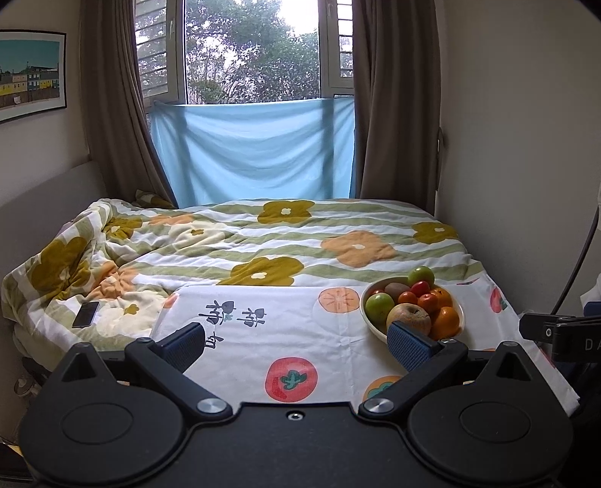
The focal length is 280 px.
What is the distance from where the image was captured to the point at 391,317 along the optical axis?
1.376 feet

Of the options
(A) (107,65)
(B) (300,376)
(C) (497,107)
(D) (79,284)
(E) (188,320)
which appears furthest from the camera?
(A) (107,65)

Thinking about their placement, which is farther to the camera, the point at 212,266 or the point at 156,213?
the point at 156,213

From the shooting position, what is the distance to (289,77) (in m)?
1.533

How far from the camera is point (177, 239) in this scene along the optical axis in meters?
1.181

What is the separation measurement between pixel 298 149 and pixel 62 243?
55.16 inches

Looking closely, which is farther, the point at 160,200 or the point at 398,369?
the point at 160,200

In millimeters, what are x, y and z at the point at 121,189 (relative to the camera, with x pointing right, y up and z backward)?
(-1210, 390, -1620)

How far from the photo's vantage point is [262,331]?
474 millimetres

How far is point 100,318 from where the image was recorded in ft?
2.386

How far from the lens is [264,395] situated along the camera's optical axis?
1.169 ft

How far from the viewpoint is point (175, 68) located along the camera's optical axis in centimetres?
141.5

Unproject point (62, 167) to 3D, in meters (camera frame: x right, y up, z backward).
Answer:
(-1.363, 0.470, -1.151)

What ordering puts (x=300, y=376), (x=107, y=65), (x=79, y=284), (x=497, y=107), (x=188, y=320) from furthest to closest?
(x=107, y=65), (x=497, y=107), (x=79, y=284), (x=188, y=320), (x=300, y=376)

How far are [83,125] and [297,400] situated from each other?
197.2 cm

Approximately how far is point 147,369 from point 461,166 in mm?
1571

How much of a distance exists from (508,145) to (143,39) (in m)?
2.137

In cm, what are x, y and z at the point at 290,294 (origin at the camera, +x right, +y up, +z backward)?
(-2.1, -10.2, -56.8)

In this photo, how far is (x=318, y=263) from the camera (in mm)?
999

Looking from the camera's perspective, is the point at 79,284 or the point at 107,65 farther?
the point at 107,65

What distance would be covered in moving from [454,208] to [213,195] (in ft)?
4.879

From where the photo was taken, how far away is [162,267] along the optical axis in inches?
40.21

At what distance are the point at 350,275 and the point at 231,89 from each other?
1.363 meters
